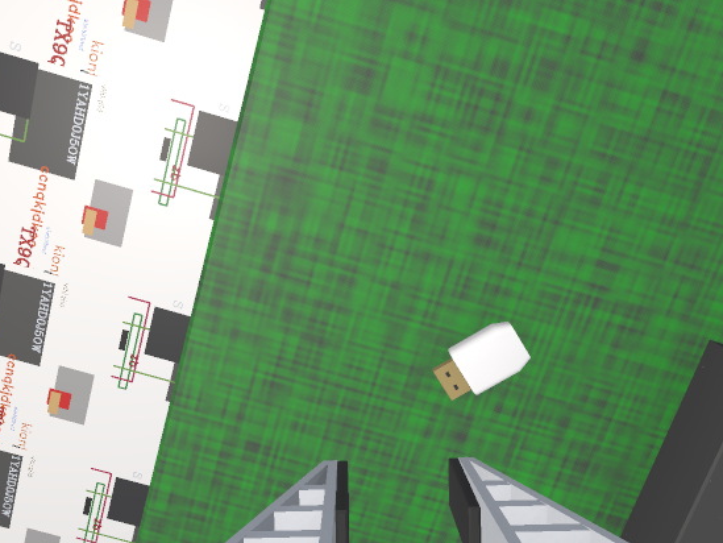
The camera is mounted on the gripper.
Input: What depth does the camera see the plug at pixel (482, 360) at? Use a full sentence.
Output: The picture puts the plug at pixel (482, 360) at a depth of 21.4 cm.
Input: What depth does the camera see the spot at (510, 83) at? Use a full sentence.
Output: The picture puts the spot at (510, 83) at a depth of 19.9 cm.
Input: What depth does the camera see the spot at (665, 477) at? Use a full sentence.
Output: The picture puts the spot at (665, 477) at a depth of 22.3 cm.
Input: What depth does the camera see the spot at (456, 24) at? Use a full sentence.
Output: The picture puts the spot at (456, 24) at a depth of 19.5 cm.
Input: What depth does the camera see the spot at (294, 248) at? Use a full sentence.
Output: The picture puts the spot at (294, 248) at a depth of 21.2 cm.
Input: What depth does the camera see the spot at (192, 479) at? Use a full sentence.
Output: The picture puts the spot at (192, 479) at a depth of 23.3 cm.
